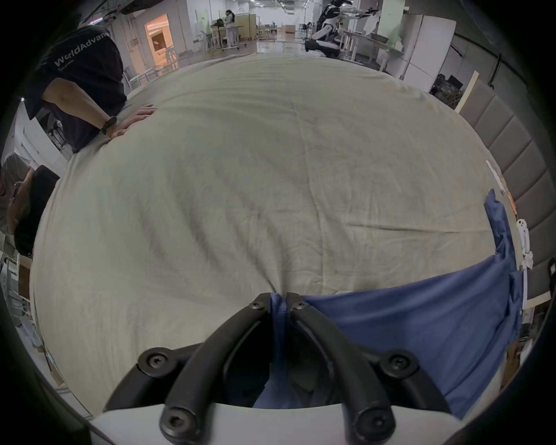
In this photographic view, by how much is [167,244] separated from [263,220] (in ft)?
0.284

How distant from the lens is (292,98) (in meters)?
0.220

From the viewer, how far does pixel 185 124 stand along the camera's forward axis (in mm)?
195

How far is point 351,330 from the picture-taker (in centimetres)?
10.6

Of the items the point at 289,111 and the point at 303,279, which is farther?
the point at 289,111

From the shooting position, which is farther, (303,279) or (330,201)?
(330,201)

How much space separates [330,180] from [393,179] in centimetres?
8.2

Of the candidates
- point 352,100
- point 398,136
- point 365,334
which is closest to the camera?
point 365,334

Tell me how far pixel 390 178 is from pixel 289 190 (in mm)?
119

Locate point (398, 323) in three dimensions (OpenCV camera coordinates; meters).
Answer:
(0.108, 0.090, 0.103)

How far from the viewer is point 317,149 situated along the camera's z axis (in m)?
0.165

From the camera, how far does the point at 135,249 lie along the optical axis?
118mm

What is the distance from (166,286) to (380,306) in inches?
6.98

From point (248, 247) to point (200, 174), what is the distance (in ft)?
0.303

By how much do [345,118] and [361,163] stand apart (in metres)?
0.096

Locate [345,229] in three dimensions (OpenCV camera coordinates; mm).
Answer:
(55, 5, 128)

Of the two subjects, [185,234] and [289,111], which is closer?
[185,234]

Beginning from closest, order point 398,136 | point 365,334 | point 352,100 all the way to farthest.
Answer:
point 365,334, point 398,136, point 352,100

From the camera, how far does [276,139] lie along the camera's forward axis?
0.560 ft

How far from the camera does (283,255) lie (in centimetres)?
11.9

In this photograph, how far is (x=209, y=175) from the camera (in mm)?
150

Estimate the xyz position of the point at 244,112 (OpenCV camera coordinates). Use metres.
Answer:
(-0.048, -0.157, 0.198)

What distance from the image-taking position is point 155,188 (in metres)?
0.145
